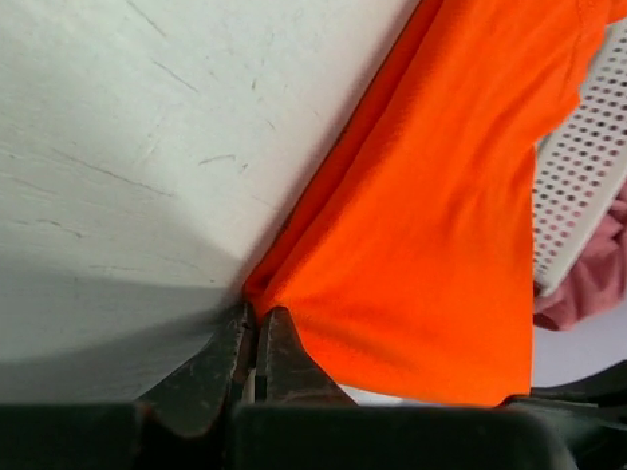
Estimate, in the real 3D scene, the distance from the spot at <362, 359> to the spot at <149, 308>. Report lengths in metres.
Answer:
Looks like 0.099 metres.
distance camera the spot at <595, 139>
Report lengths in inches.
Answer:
Approximately 22.3 inches.
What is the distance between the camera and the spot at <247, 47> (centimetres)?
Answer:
The camera is 9.7 centimetres from the spot at <247, 47>.
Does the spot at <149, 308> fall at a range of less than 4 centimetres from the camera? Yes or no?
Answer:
No.
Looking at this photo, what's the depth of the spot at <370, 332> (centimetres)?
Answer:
Roughly 19.3 centimetres.
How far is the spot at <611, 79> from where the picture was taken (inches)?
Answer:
Estimated at 22.5 inches.
